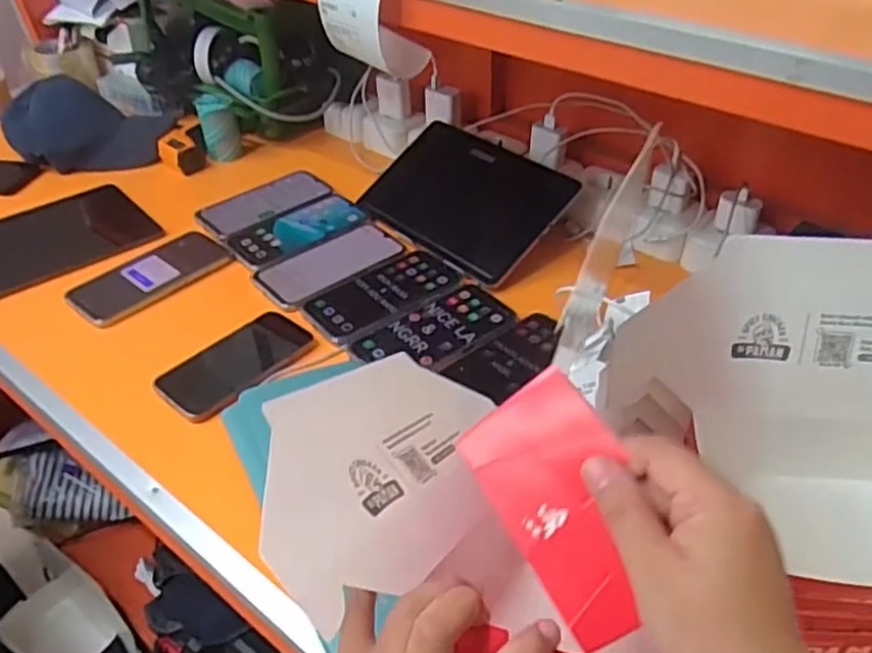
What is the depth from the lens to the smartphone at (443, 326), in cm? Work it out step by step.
Opposite edges: (365, 363), (494, 297)
Actual size across the line of sight ~ 14.9 cm
Size in pixels = sqrt((494 - 365)**2 + (363 - 297)**2) = 145 px
Focal length ~ 700 px
Depth = focal length * actual size / size in pixels = 700 * 14.9 / 145 = 71.9 cm
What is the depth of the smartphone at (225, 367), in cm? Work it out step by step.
Opposite edges: (170, 405), (301, 327)
Actual size across the line of sight ~ 14.9 cm
Size in pixels = sqrt((301 - 170)**2 + (405 - 327)**2) = 152 px
Depth = focal length * actual size / size in pixels = 700 * 14.9 / 152 = 68.6 cm
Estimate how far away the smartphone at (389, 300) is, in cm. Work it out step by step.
Opposite edges: (316, 327), (443, 261)
Actual size across the line of sight ~ 15.7 cm
Size in pixels = sqrt((443 - 316)**2 + (327 - 261)**2) = 143 px
Depth = focal length * actual size / size in pixels = 700 * 15.7 / 143 = 76.9 cm
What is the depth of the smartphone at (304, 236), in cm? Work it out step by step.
Opposite edges: (235, 254), (357, 207)
Actual size across the line of sight ~ 16.2 cm
Size in pixels = sqrt((357 - 235)**2 + (254 - 207)**2) = 131 px
Depth = focal length * actual size / size in pixels = 700 * 16.2 / 131 = 86.6 cm
